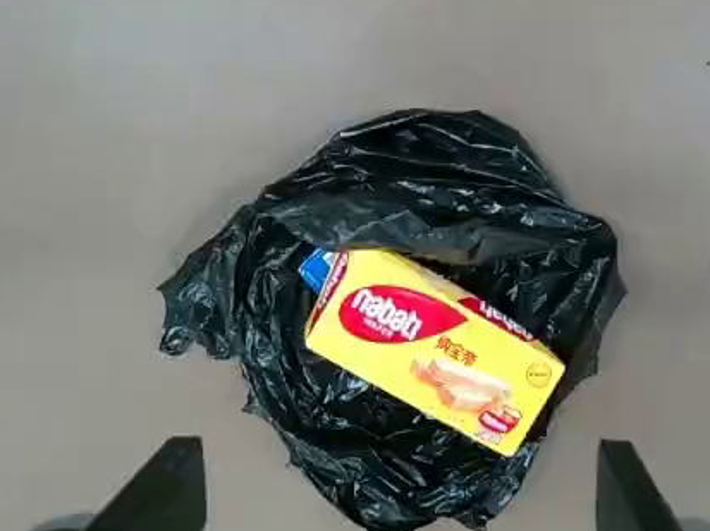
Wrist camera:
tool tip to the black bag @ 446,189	0.422 m
